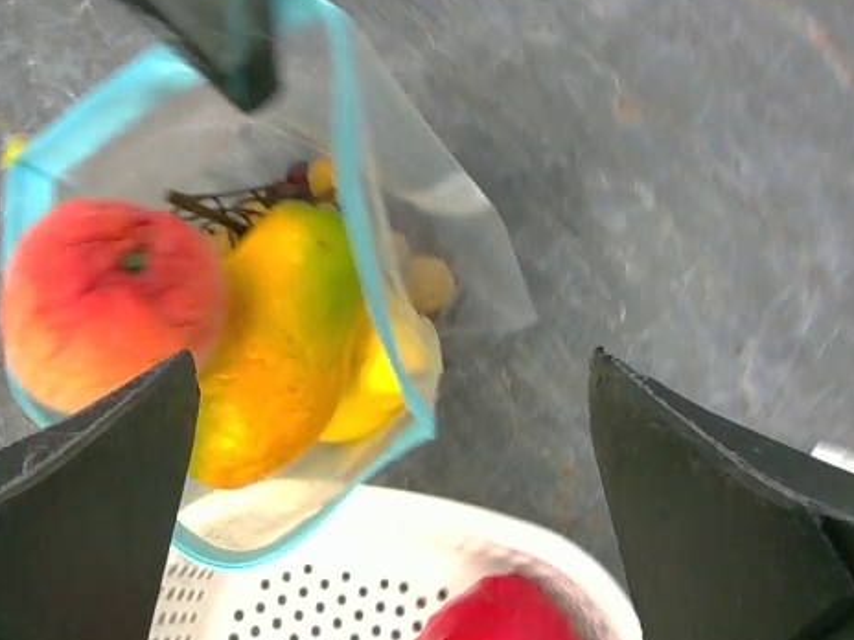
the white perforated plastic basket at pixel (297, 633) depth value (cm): 38.3
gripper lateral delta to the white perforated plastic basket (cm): left 5.4
